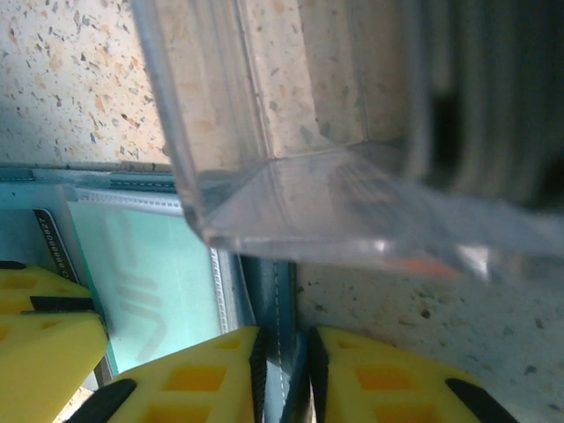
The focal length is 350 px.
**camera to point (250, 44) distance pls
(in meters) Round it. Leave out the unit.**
0.07

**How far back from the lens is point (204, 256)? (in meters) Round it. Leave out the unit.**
0.09

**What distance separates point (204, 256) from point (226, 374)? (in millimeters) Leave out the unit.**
32

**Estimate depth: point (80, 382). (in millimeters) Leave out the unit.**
109

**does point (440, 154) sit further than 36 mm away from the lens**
Yes.

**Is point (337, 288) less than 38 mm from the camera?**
No.

